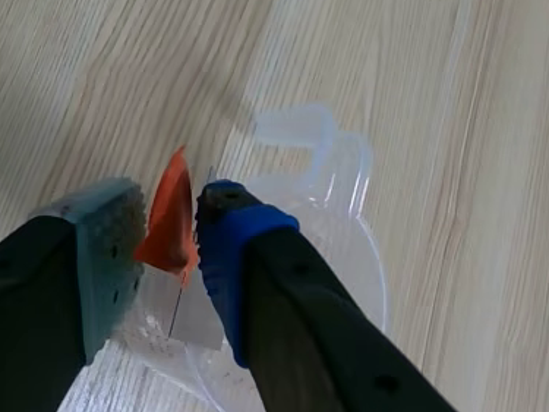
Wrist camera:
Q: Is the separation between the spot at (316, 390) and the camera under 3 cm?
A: No.
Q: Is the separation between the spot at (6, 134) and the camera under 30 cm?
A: Yes.
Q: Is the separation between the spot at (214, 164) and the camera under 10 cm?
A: No.
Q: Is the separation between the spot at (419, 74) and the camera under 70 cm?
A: Yes.
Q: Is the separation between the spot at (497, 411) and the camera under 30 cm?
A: No.
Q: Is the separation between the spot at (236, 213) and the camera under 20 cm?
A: Yes.
